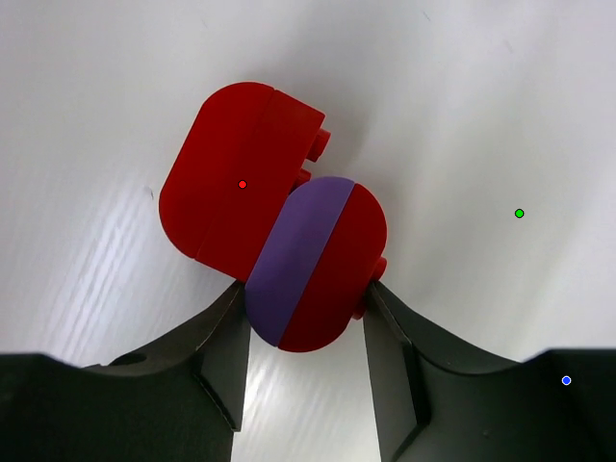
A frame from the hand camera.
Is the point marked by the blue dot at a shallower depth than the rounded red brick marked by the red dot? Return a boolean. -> true
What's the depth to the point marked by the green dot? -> 175 millimetres
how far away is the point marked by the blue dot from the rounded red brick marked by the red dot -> 103 millimetres
